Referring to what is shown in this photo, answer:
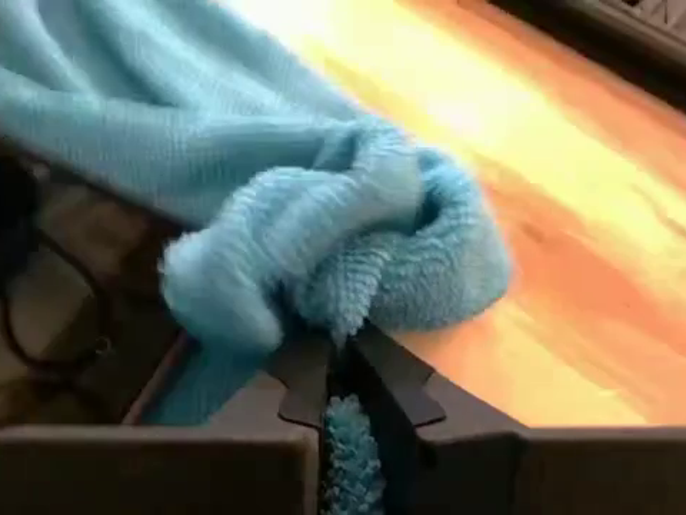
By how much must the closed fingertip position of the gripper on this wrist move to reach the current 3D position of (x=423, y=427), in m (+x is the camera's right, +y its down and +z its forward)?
(0.010, 0.003, -0.050)

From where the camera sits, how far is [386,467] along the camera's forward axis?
0.227ft

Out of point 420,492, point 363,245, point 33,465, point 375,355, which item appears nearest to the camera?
point 33,465

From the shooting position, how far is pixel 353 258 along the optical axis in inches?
4.00

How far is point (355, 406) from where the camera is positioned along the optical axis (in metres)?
0.084

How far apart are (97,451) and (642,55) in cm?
28.1

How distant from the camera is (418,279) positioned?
0.349 ft

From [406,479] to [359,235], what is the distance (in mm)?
56

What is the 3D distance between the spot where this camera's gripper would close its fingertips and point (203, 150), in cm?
6.2

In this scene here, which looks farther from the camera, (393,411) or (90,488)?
(393,411)

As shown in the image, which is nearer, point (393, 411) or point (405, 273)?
point (393, 411)

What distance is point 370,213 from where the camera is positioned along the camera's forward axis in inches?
4.08

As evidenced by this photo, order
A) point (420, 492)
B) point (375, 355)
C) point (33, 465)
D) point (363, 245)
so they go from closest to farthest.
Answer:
point (33, 465) < point (420, 492) < point (375, 355) < point (363, 245)

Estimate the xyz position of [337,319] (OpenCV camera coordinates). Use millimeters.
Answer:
(-1, 13, 94)

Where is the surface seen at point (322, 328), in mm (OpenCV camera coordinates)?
(-4, 14, 93)

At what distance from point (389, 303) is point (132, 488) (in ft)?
0.251

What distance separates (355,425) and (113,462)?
55 millimetres

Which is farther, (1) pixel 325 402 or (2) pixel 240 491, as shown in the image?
(1) pixel 325 402

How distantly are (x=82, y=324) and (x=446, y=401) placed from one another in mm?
93

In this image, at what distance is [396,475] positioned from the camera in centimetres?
6.4

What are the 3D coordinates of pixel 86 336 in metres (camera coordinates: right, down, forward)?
(-0.065, 0.020, 0.111)

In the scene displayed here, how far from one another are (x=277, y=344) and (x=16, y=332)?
6.8 centimetres

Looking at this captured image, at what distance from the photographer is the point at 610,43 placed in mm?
240

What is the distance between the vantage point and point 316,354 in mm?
81

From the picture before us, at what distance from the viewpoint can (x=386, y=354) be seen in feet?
0.269
